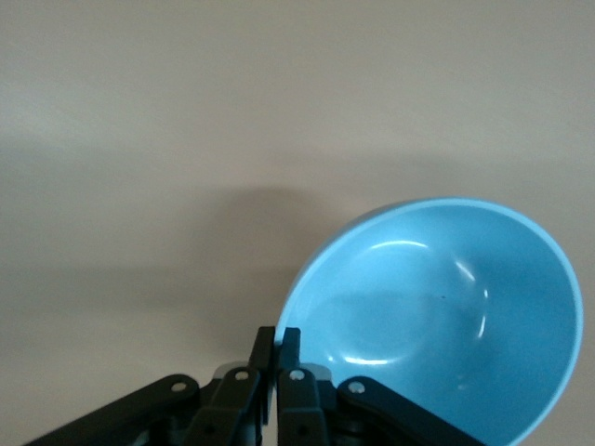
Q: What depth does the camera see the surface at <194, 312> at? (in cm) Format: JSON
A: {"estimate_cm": 25.9}
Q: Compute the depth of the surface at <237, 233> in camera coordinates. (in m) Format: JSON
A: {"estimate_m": 0.252}
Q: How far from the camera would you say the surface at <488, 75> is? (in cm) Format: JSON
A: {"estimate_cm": 25.7}
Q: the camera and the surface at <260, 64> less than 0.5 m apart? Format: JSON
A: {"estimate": true}
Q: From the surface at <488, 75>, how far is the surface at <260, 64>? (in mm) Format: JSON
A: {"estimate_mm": 163}
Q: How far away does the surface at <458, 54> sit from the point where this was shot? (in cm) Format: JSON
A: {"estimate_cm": 25.1}
